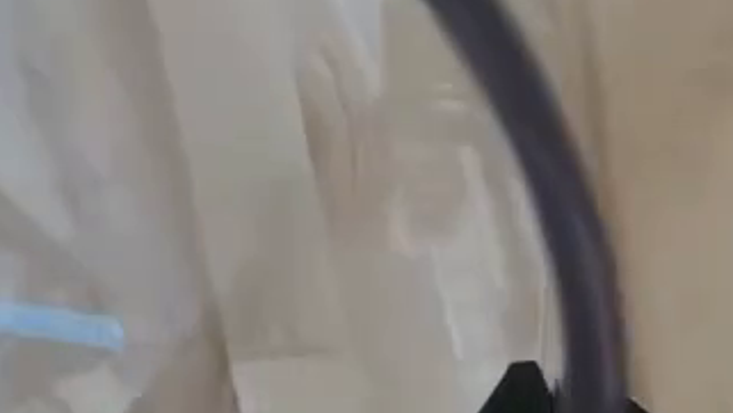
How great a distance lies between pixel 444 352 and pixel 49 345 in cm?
13.6

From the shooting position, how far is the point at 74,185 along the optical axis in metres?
0.255

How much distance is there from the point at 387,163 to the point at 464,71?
36 millimetres

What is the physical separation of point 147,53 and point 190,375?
0.104 meters

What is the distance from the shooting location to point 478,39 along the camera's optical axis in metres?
0.217

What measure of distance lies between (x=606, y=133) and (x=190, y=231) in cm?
13.3

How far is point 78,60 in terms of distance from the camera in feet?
0.814

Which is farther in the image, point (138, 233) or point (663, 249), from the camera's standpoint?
point (138, 233)

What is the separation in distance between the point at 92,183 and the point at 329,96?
8.4 centimetres

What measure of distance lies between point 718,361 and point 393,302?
10.2 centimetres

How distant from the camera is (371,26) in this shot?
223 millimetres

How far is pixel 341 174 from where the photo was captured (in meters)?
0.232

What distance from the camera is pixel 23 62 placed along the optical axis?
0.831 ft

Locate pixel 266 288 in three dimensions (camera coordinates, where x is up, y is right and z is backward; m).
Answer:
(-0.027, -0.031, -0.244)

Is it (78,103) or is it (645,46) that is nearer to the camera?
(645,46)

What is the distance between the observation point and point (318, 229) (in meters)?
0.237

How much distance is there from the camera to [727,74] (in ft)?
0.648

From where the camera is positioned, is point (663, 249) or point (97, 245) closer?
point (663, 249)

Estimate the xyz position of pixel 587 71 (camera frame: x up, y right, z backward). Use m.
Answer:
(0.039, 0.064, -0.209)

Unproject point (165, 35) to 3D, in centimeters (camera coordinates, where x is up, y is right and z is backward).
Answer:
(5.1, -5.9, -24.0)

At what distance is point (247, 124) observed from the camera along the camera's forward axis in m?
0.237
